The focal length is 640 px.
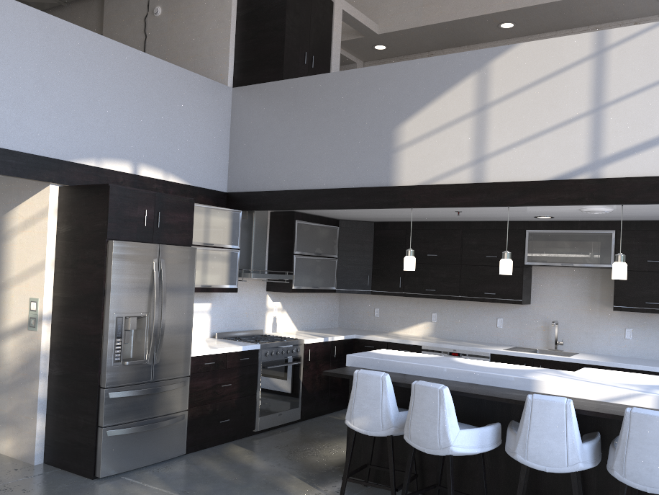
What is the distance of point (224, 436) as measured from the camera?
5.77 metres

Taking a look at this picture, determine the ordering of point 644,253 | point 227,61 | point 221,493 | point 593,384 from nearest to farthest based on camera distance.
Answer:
point 593,384 → point 221,493 → point 644,253 → point 227,61

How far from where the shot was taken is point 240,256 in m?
6.70

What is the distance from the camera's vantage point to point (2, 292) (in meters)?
5.31

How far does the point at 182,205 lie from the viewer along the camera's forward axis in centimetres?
535

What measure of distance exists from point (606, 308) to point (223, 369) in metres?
4.07

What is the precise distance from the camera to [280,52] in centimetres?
648

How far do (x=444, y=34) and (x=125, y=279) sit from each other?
5.15 metres

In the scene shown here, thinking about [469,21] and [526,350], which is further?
[469,21]

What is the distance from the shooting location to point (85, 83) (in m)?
5.28

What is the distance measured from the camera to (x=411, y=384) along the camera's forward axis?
4.35 metres

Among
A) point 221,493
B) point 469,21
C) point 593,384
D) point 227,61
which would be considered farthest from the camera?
point 469,21

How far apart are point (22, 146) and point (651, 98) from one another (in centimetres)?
460

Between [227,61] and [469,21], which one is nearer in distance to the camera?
[227,61]

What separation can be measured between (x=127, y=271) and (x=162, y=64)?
7.20 ft

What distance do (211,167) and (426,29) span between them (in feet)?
10.7

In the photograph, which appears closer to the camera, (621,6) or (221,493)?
(221,493)

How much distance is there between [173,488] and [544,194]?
351 cm

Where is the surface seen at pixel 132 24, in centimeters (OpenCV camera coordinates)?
(-233, -263, 764)

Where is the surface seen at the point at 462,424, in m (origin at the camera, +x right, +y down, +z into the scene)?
(0.89, 1.19, 4.25)

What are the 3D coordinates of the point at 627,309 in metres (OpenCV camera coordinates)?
(2.98, 0.62, 6.35)

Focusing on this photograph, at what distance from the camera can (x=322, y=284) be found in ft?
25.0

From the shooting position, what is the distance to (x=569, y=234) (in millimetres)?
6692
